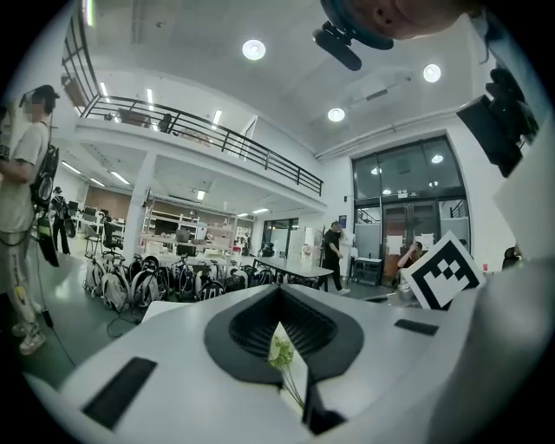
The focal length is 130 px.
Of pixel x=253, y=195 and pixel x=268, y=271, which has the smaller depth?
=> pixel x=268, y=271
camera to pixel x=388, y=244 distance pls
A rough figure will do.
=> 3.1 m
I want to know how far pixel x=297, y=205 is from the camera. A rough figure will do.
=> 4.5 m
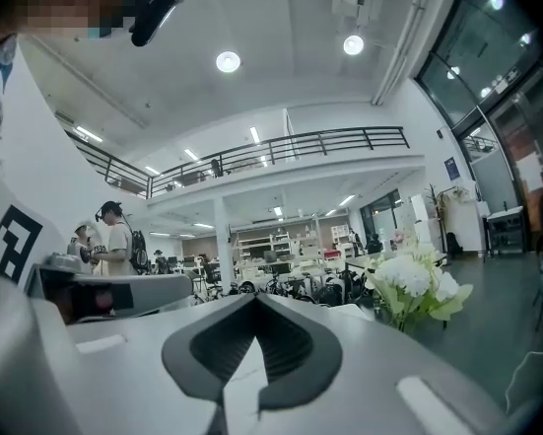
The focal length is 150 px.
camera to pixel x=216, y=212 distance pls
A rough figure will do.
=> 3.2 m
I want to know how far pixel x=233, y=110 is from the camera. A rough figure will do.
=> 3.6 m
